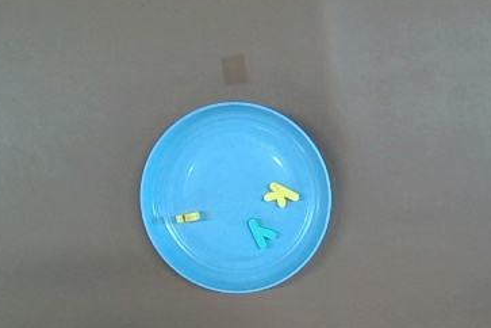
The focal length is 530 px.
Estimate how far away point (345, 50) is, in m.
0.55
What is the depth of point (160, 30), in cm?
54.1
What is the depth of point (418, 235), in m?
0.57
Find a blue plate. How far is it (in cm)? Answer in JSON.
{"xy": [203, 170], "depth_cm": 55.4}
